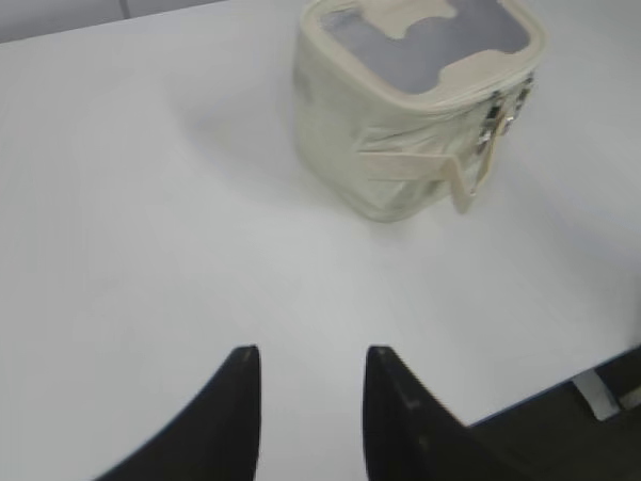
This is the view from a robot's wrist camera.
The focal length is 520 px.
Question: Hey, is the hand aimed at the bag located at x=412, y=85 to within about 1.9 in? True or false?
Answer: False.

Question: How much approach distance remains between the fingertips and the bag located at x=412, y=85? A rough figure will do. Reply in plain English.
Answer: Along the gripper's pointing direction, the bag located at x=412, y=85 lies ahead of the fingertips by 11 in.

